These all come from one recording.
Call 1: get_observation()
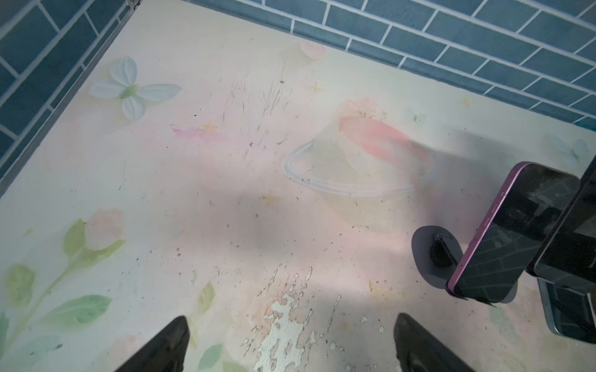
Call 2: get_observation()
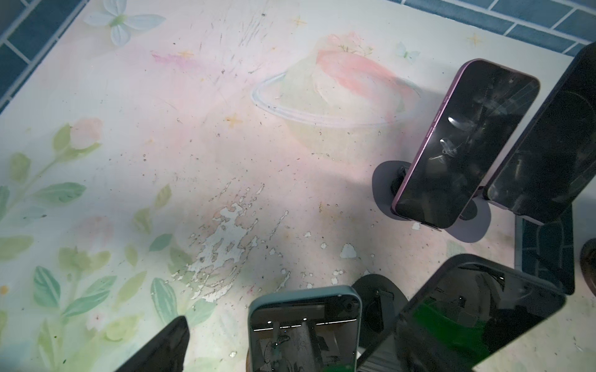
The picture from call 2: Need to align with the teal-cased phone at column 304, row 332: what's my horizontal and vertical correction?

Move 0.4 in right and 1.7 in down.

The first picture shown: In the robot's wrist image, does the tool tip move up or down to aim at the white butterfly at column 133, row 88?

Head up to aim at the white butterfly at column 133, row 88.

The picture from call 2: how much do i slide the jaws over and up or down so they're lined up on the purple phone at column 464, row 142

The move is 6.8 in right and 1.8 in up.

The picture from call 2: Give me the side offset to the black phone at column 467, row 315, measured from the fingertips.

Best guess: 4.7 in right.

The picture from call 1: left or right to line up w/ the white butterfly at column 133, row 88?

For the white butterfly at column 133, row 88, it's left.

